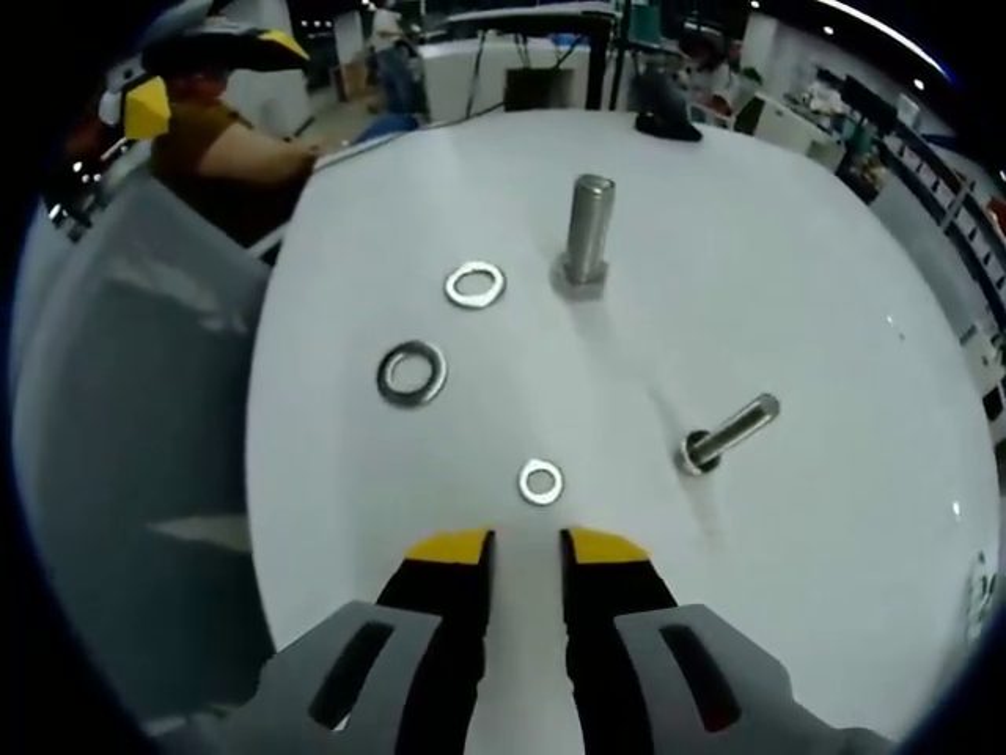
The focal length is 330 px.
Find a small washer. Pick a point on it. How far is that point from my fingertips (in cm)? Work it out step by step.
Where the fingertips would meet: pixel (524, 537), depth ~ 12.5 cm
Small washer: pixel (543, 499), depth ~ 13.0 cm
Forward = object depth - fingertip depth = 13.0 - 12.5 = 0.5 cm
Right of the fingertips ~ 0.8 cm
Down from the fingertips ~ -1.5 cm
Total distance = sqrt(forward**2 + right**2 + down**2) = sqrt(0.5**2 + 0.8**2 + (-1.5)**2) = 1.8 cm
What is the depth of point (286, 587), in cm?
10.8
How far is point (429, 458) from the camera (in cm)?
13.9
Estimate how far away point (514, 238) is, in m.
0.206
